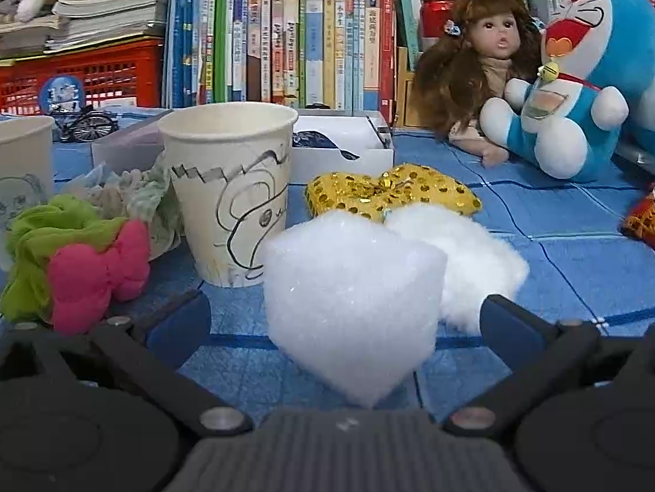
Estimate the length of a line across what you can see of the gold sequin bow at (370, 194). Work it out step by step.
Real span ≈ 10.8 cm
Endpoints: (306, 199), (468, 188)
Apparent span = √((468 - 306)² + (199 - 188)²) = 162 px
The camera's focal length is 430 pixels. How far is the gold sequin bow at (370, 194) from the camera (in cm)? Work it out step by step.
Depth = focal length · real span / apparent span = 430 · 10.8 / 162 = 28.7 cm
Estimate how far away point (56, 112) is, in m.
0.552
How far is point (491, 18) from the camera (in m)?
0.501
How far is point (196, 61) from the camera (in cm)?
60.2
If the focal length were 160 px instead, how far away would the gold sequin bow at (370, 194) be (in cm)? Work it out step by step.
Depth = focal length · real span / apparent span = 160 · 10.8 / 162 = 10.7 cm
